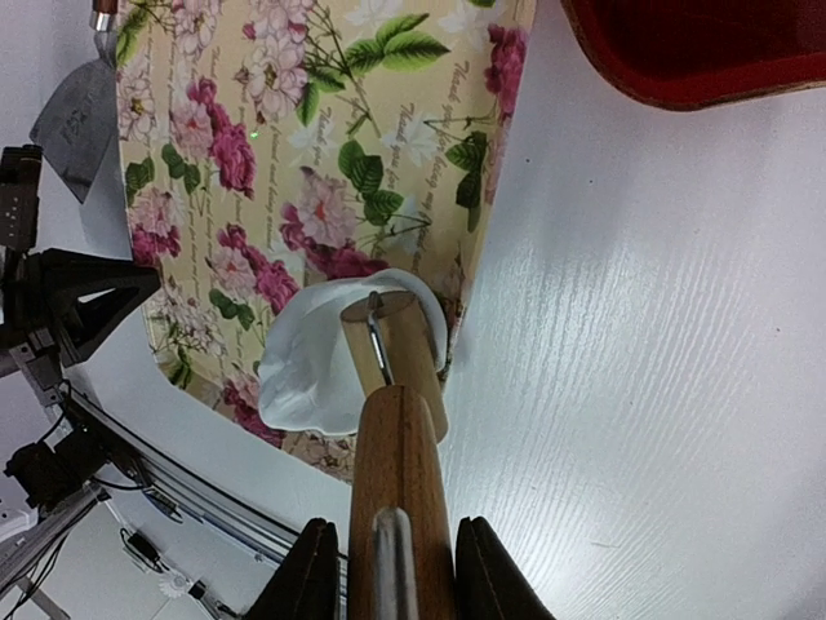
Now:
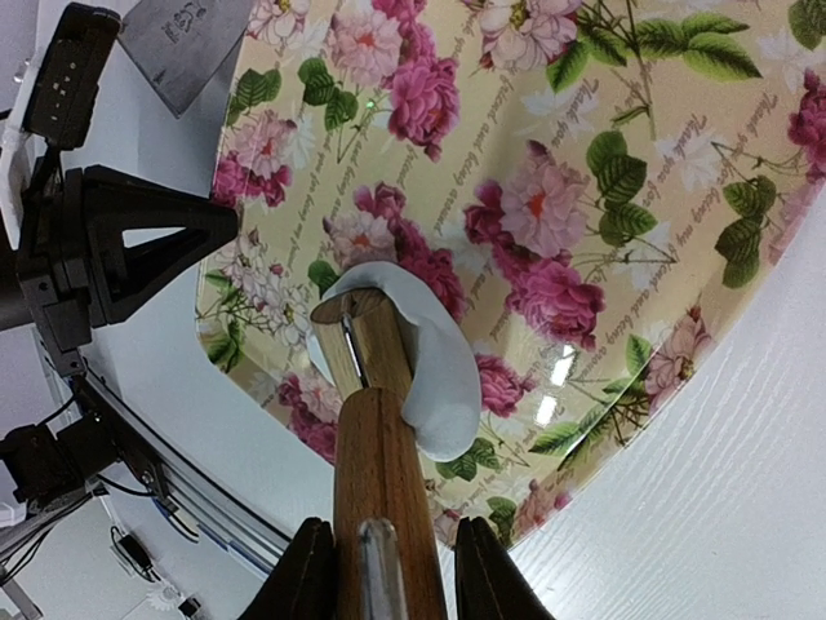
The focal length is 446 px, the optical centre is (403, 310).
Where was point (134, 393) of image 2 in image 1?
[112, 404]
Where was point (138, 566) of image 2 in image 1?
[149, 560]
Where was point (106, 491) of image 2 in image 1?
[108, 495]
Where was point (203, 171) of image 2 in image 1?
[123, 229]
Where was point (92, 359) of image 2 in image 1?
[74, 380]
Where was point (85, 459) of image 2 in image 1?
[80, 465]
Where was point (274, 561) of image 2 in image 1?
[238, 524]
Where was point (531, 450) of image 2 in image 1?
hidden
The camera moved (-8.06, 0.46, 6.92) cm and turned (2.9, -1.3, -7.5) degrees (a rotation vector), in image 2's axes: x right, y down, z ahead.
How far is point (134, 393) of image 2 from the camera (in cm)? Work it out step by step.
Same point in image 1: (112, 404)
Lens distortion: too large to triangulate
Depth by eye ≈ 37.4 cm
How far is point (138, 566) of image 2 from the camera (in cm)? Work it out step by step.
Same point in image 1: (149, 560)
Lens distortion: too large to triangulate
Depth by eye ≈ 62.2 cm
